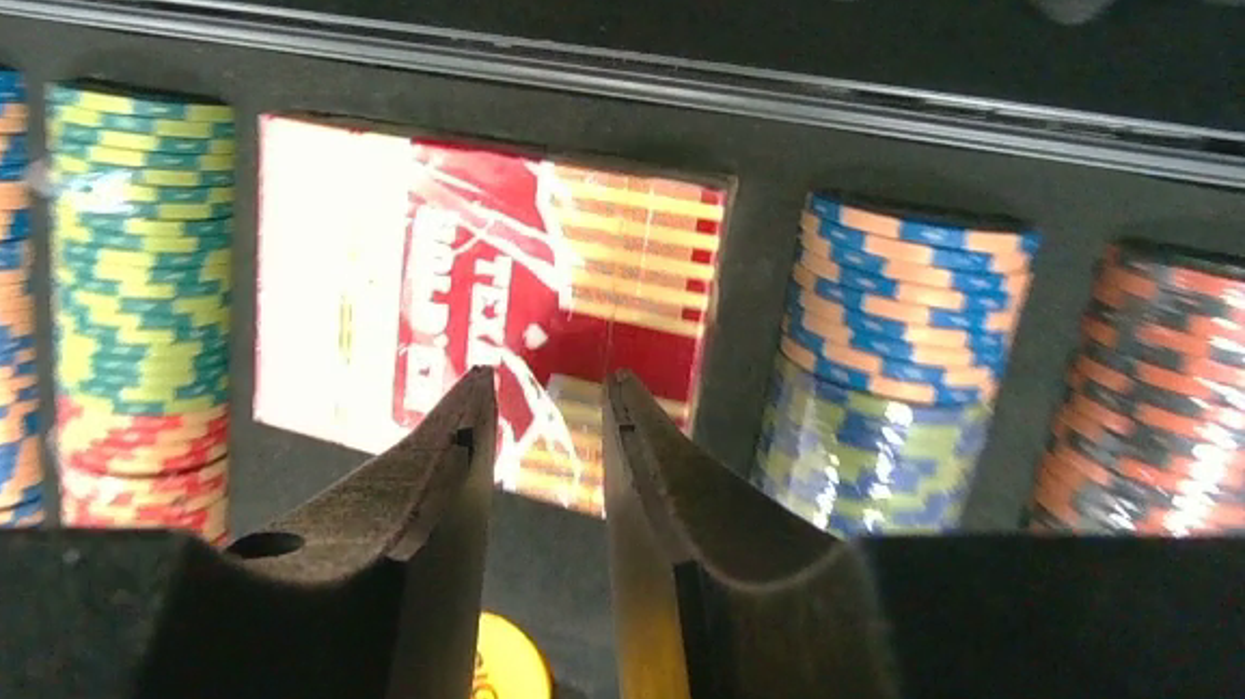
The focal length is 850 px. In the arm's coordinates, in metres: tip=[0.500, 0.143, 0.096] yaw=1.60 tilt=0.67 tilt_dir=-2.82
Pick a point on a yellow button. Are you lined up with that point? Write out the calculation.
Yellow button: at (514, 689)
Going straight down, the gripper lands at: (556, 376)
Offset right in the picture ≈ -0.017 m
Offset up in the picture ≈ -0.094 m
Picture right, in the arm's axes = (cos(yaw), sin(yaw)) = (cos(1.60), sin(1.60)) = (-0.029, 1.000)
Picture up, in the arm's axes = (-sin(yaw), cos(yaw)) = (-1.000, -0.029)
Move = offset right · picture right + offset up · picture up = -0.017 · (-0.029, 1.000) + (-0.094) · (-1.000, -0.029) = (0.094, -0.014) m
Goal = tip + move = (0.500, 0.143) + (0.094, -0.014) = (0.594, 0.129) m
Distance to move = √(0.094² + (-0.014)²) = 0.095 m
Lined up (within 0.02 m)? 0.095 ≥ 0.02, so no
